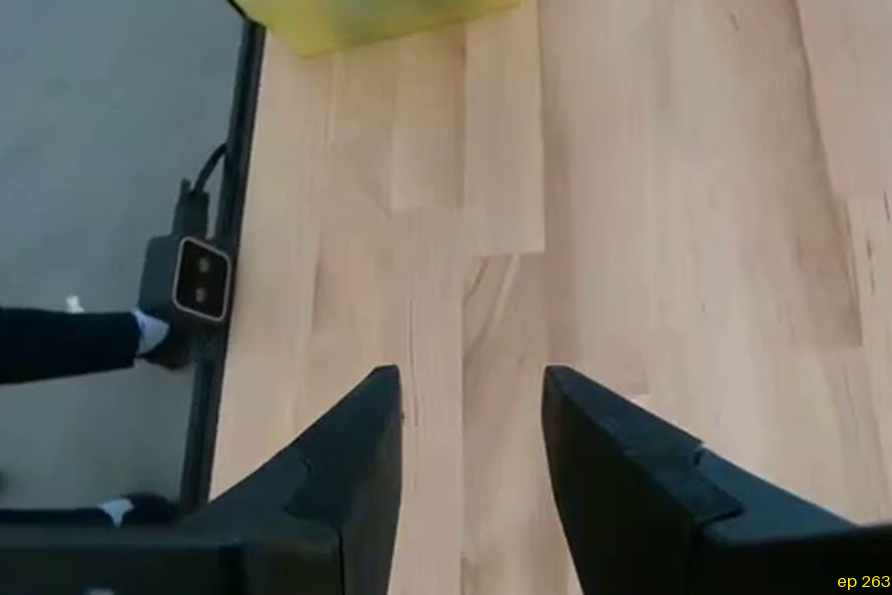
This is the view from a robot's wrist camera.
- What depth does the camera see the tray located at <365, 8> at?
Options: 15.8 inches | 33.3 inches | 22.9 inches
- 15.8 inches
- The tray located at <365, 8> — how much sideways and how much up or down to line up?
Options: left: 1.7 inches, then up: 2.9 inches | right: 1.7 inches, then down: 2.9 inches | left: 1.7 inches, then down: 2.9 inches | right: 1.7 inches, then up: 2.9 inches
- left: 1.7 inches, then up: 2.9 inches
